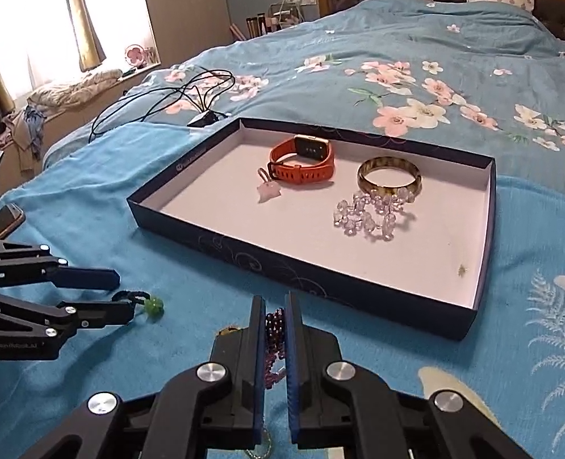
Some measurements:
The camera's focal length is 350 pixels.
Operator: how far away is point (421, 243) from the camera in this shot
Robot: ~26 cm
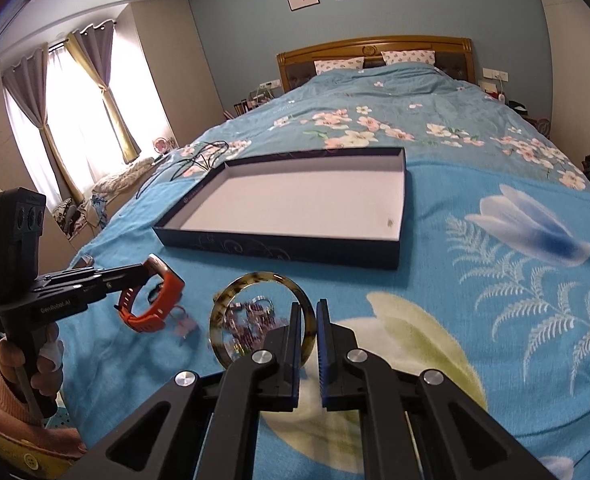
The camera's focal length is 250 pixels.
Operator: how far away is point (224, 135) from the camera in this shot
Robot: ~115 cm
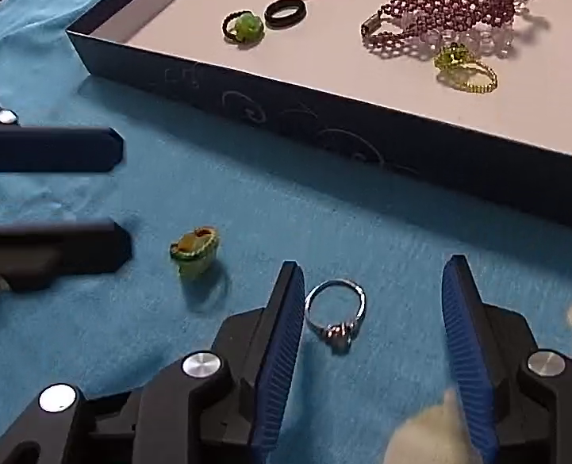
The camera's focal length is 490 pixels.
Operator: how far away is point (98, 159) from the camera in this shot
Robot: ~17 cm
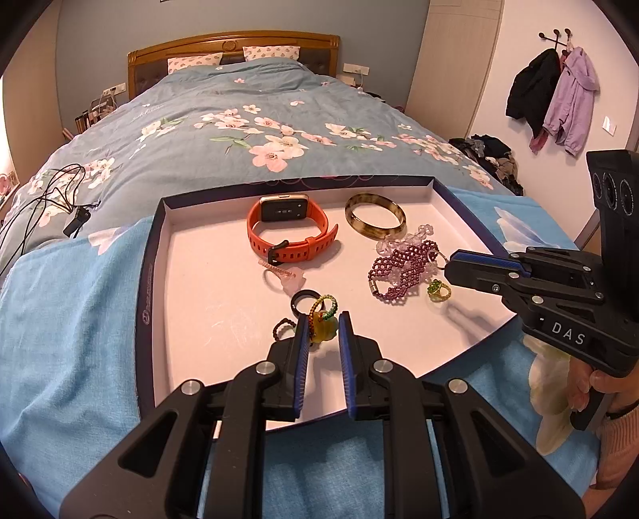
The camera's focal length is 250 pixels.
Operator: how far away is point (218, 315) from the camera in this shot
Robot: ~15 cm
